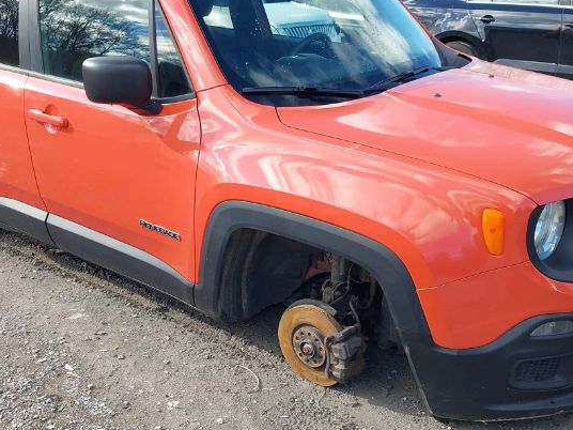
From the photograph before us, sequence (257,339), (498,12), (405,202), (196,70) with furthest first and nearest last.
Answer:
(498,12)
(257,339)
(196,70)
(405,202)

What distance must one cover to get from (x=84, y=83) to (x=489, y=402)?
80.8 inches

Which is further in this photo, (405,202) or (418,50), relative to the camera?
(418,50)

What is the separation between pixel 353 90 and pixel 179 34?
0.80 meters

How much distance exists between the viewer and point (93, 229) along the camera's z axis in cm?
387

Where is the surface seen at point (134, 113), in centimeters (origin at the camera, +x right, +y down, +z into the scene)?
(-69, -46, 342)

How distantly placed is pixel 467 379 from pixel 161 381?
1426 millimetres

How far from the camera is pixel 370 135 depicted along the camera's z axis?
2950 mm

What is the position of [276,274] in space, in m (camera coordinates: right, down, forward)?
(-0.05, 0.27, 3.49)

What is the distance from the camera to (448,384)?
9.47ft

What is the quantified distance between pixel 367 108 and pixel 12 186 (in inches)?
86.1

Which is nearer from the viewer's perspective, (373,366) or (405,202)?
(405,202)

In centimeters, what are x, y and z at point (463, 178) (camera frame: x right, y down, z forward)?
(61, -13, 268)

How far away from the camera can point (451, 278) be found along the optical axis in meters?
2.68

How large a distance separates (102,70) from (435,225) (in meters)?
1.47

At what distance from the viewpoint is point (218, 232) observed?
320cm

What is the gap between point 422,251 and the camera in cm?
268

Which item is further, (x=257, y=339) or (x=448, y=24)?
(x=448, y=24)

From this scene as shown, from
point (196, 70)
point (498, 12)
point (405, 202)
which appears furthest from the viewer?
point (498, 12)

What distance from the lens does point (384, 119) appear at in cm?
307

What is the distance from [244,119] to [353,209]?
66 cm

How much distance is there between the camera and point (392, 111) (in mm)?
3144

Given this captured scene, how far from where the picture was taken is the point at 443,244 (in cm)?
266
